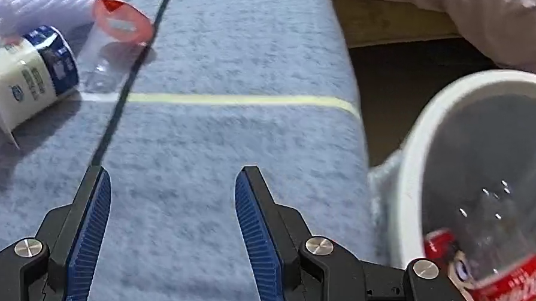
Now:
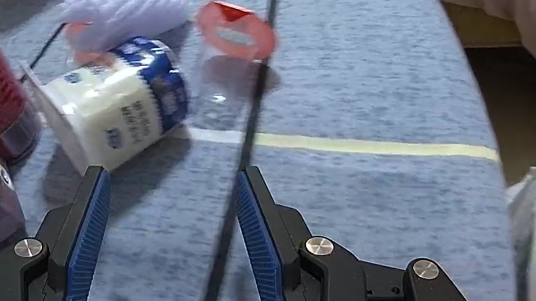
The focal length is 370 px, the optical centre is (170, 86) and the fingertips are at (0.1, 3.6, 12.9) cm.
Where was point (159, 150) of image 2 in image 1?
[57, 109]
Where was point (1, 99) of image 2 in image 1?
out of view
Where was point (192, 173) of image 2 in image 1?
[78, 123]
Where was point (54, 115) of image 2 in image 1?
out of view
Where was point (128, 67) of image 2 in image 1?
[31, 45]
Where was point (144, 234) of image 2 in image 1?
[39, 166]
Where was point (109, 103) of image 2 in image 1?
[14, 67]
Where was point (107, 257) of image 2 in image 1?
[13, 185]
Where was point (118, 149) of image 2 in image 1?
[21, 103]
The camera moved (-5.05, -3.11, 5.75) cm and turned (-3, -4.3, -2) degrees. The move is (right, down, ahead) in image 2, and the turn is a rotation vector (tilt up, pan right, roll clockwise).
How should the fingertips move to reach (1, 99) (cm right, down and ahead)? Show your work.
Same point in image 1: out of view, so can't triangulate
Depth ≈ 17.9 cm
Right of the camera ≈ -8.8 cm
Down from the camera ≈ 0.7 cm
From the fingertips = (right, down, depth) - fingertips = (-8.8, 0.7, 17.9) - (0.1, 3.6, 12.9) = (-8.9, -2.9, 5.0) cm
Between the fingers? no
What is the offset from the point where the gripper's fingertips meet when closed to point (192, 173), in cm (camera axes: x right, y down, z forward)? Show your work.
Same point in image 1: (78, 123)
Lens distortion: small
Corrected for the turn = (78, 123) rotated by (3, 4.3, 2) degrees = (106, 100)
Disparity in x = 106 - 192 = -86 px
Pixels from centre = 106 - 170 = -64 px
Depth = (focal length * move right - pixels from centre * move ahead) / disparity = (370 * (-5.05) - (-64) * 5.75) / (-86) = (-1868.5 - (-368)) / (-86) = -1500.5 / (-86) = 17.4 cm
Right of the camera = (x - centre x) * depth / focal length = (192 - 170) * 17.4 / 370 = 1.0 cm
Down from the camera = (y - centre y) * depth / focal length = (173 - 86) * 17.4 / 370 = 4.1 cm
From the fingertips = (right, down, depth) - fingertips = (1.0, 4.1, 17.4) - (0.1, 3.6, 12.9) = (0.9, 0.5, 4.5) cm
Between the fingers? no
